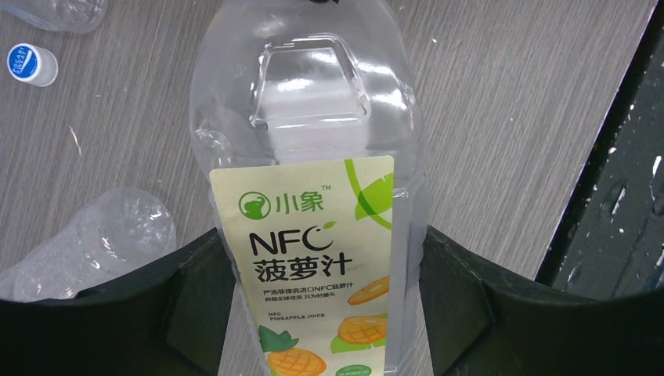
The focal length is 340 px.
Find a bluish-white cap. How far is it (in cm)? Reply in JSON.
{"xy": [30, 59], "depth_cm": 26.0}
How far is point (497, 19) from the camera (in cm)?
23.4
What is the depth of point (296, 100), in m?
0.100
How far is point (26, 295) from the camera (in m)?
0.219
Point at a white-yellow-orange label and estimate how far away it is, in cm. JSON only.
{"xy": [305, 211], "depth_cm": 10.4}
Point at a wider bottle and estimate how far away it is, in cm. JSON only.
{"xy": [305, 117], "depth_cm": 10.0}
